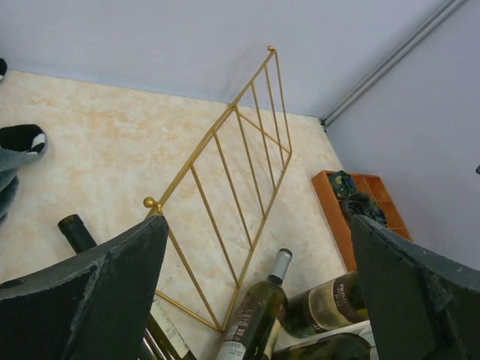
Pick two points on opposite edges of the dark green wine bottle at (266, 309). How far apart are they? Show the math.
Actual span: about 6.9 cm
Opposite edges: (242, 301), (283, 316)
Span in pixels = sqrt((283 - 242)^2 + (316 - 301)^2) = 44 px
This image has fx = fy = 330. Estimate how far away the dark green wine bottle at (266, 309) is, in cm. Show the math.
Distance from the camera = focal length * actual span / span in pixels = 330 * 6.9 / 44 = 51.8 cm
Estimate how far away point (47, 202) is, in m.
0.478
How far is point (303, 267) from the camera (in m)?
0.694
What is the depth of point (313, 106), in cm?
103.9
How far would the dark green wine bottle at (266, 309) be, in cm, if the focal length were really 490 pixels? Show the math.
Distance from the camera = focal length * actual span / span in pixels = 490 * 6.9 / 44 = 76.8 cm
